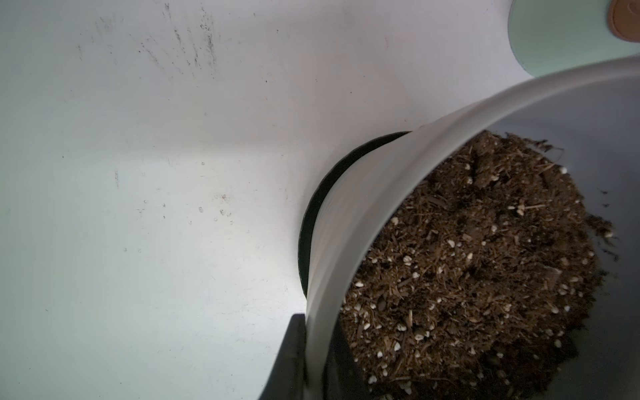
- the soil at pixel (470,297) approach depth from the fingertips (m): 0.036
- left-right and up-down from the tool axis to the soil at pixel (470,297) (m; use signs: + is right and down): [0.096, 0.028]
